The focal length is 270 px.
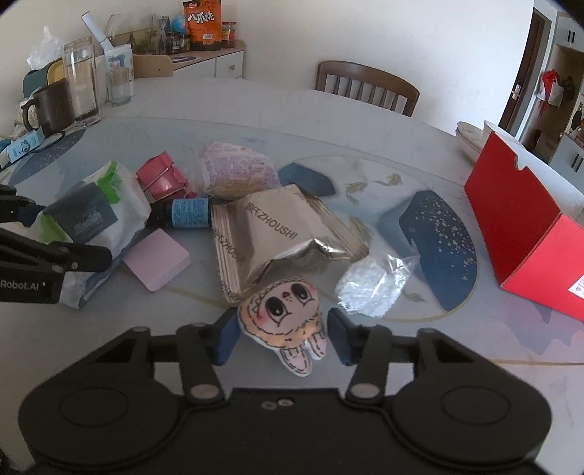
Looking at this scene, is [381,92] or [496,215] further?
[381,92]

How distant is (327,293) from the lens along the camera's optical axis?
7.77 inches

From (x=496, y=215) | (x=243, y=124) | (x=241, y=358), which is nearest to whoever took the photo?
(x=241, y=358)

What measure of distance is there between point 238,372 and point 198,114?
1.363ft

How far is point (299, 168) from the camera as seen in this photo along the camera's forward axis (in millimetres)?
311

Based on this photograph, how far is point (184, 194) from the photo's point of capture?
0.726 feet

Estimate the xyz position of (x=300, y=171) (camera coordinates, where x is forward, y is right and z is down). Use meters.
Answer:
(0.307, 0.016, -0.090)

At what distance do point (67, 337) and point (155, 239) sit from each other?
4.17 inches

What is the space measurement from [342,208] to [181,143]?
9.09 inches

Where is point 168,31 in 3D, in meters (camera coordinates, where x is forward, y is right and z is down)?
(0.832, -0.521, -0.966)

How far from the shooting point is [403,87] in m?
0.92

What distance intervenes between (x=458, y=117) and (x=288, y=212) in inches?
51.64

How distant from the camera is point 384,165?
35.1cm

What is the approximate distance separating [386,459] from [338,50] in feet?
4.32

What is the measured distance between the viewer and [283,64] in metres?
1.06

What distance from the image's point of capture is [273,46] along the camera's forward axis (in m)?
1.00

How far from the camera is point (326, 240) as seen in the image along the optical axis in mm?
184

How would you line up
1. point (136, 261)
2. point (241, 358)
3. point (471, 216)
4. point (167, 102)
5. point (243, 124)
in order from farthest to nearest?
point (167, 102) → point (243, 124) → point (471, 216) → point (136, 261) → point (241, 358)

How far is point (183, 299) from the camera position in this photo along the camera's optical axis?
179mm

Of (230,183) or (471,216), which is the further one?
(471,216)

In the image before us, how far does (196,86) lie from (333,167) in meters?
0.45

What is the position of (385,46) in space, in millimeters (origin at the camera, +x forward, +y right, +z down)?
(884, 434, -884)

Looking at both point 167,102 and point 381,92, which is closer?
point 167,102
